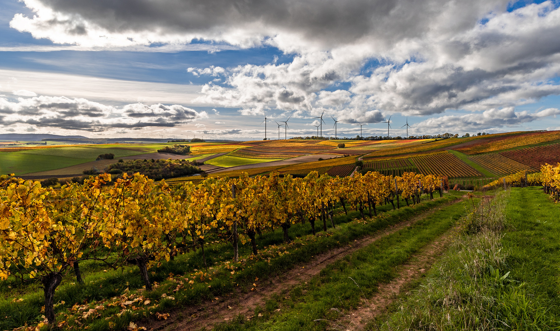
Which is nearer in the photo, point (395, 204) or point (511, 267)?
point (511, 267)

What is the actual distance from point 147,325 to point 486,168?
3546 inches

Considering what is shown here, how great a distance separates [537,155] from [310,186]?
97267 mm

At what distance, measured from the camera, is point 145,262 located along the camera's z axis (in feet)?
27.5

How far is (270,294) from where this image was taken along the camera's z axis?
825 cm

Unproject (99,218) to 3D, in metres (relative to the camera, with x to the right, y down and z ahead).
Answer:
(-5.82, 1.70, 7.28)

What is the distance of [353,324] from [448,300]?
8.23 feet

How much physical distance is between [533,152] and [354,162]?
189 feet

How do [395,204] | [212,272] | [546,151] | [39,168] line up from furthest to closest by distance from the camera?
[546,151], [39,168], [395,204], [212,272]

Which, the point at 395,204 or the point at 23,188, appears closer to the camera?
the point at 23,188

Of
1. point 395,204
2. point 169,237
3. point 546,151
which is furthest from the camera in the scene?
point 546,151

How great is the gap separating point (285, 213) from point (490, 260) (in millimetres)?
8826

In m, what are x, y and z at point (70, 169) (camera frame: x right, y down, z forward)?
(-61.15, 1.03, 65.88)

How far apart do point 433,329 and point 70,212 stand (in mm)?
11160

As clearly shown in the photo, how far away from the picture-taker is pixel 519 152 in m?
76.6

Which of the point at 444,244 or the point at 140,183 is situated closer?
the point at 140,183

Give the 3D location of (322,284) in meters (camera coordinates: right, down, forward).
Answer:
(1.64, 4.61, 8.77)

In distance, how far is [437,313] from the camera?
16.6 feet

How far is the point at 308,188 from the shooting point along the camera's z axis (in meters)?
16.2

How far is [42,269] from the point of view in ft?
26.9

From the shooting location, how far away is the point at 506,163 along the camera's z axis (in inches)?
2741

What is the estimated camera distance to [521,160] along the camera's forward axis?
229ft

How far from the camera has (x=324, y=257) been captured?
11398 millimetres
